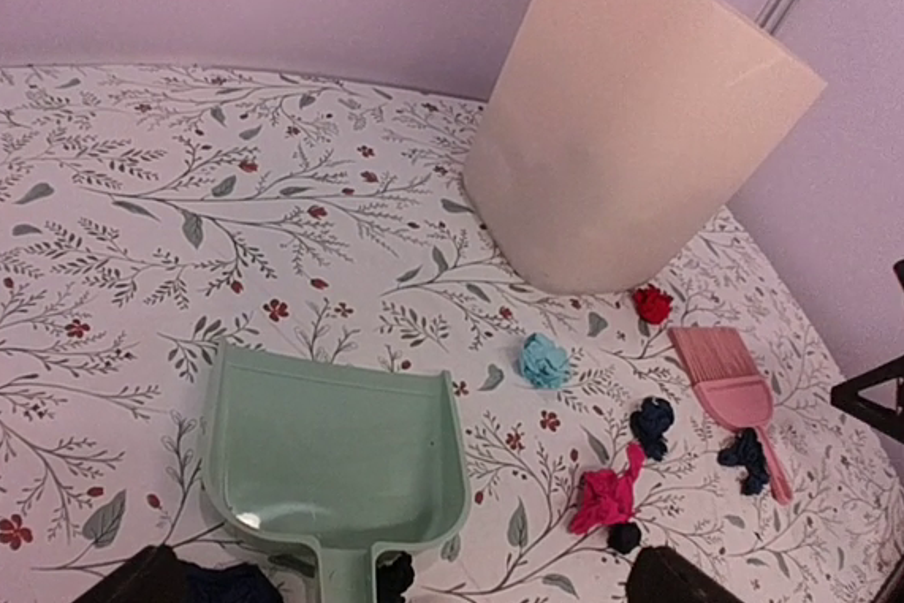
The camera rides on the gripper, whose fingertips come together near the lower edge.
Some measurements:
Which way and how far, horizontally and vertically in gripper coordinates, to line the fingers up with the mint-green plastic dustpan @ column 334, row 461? Left: 4.0 cm, down: 11.2 cm.
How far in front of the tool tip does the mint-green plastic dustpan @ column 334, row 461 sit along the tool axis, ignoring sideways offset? 16.3 cm.
